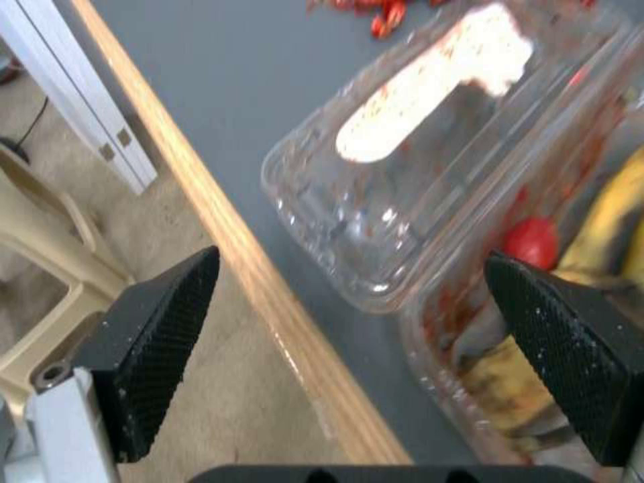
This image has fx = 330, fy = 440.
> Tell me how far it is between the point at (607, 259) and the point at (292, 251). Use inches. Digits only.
5.6
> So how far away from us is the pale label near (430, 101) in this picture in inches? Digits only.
7.2
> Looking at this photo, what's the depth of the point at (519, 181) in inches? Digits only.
6.0
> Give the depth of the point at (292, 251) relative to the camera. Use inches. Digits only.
7.1
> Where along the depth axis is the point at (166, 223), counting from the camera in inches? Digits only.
46.1
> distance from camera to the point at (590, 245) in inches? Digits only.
5.5
